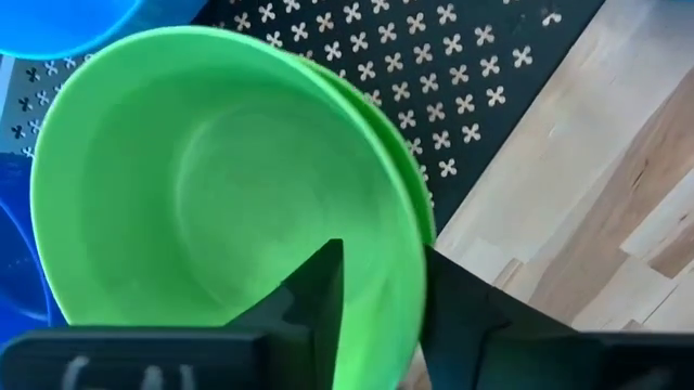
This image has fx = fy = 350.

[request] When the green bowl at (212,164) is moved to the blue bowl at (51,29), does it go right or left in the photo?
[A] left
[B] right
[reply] A
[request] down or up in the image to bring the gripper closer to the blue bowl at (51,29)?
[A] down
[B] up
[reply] B
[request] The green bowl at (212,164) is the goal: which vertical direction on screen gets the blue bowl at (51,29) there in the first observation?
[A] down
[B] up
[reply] A
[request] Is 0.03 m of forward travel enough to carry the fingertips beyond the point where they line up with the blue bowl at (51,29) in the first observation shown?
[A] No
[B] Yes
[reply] A
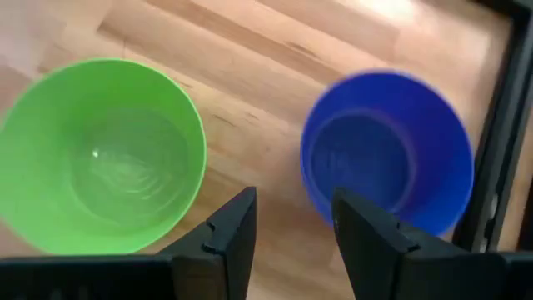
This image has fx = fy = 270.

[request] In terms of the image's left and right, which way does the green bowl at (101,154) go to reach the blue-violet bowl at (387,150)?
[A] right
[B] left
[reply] A
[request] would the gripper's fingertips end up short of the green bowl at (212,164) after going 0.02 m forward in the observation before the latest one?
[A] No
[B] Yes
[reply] B
